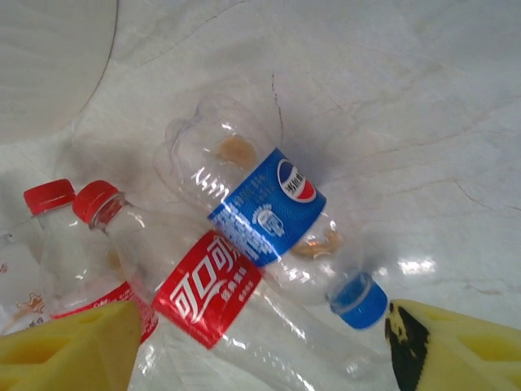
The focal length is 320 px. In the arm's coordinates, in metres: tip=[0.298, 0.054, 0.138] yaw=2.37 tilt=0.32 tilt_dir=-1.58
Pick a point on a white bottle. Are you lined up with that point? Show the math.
White bottle: at (232, 167)
Where the gripper would land: (292, 234)
Offset right in the image ≈ -0.034 m
Offset up in the image ≈ 0.032 m
Image right, in the arm's axes = (cos(yaw), sin(yaw)) = (cos(2.37), sin(2.37)) = (-0.717, 0.697)
Image up, in the arm's axes = (-sin(yaw), cos(yaw)) = (-0.697, -0.717)
Move = offset right × image right + offset up × image up = -0.034 × (-0.717, 0.697) + 0.032 × (-0.697, -0.717) = (0.002, -0.047) m
New position = tip + move = (0.298, 0.054) + (0.002, -0.047) = (0.300, 0.007) m
Distance to move = √(0.002² + (-0.047)²) = 0.047 m
Lined up (within 0.02 m)? 0.047 ≥ 0.02, so no
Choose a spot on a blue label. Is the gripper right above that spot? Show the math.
Blue label: at (275, 205)
Where the gripper would land: (292, 234)
Offset right in the image ≈ -0.009 m
Offset up in the image ≈ 0.014 m
Image right, in the arm's axes = (cos(yaw), sin(yaw)) = (cos(2.37), sin(2.37)) = (-0.717, 0.697)
Image up, in the arm's axes = (-sin(yaw), cos(yaw)) = (-0.697, -0.717)
Move = offset right × image right + offset up × image up = -0.009 × (-0.717, 0.697) + 0.014 × (-0.697, -0.717) = (-0.003, -0.016) m
New position = tip + move = (0.298, 0.054) + (-0.003, -0.016) = (0.295, 0.038) m
Distance to move = √((-0.003)² + (-0.016)²) = 0.016 m
Lined up (within 0.02 m)? 0.016 < 0.02, so yes
